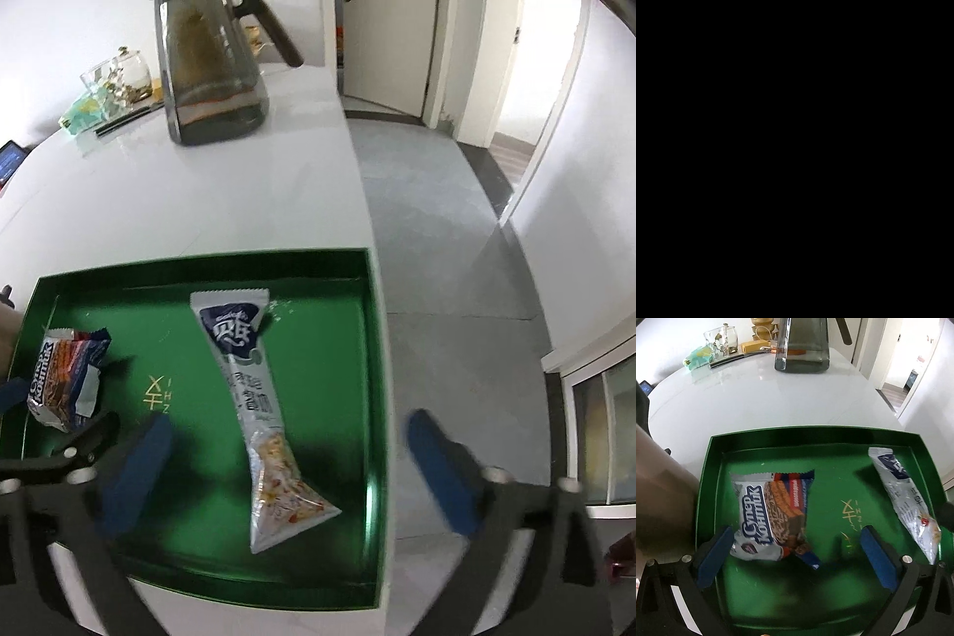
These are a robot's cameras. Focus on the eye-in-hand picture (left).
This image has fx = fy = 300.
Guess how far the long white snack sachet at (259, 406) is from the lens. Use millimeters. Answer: approximately 151 mm
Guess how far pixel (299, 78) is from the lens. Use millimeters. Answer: approximately 433 mm
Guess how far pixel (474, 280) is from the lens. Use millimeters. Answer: approximately 1156 mm
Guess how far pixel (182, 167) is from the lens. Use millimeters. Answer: approximately 303 mm
